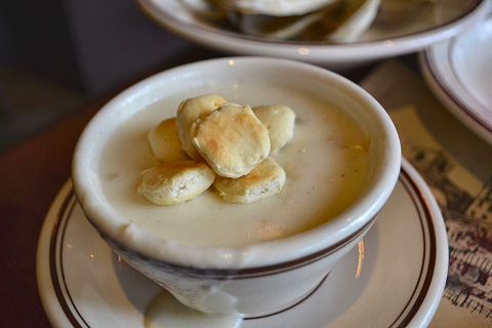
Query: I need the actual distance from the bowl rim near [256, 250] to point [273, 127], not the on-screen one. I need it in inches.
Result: 2.3 inches
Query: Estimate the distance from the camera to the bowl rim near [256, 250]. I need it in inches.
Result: 8.1 inches
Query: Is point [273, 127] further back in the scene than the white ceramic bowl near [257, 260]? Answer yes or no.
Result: Yes
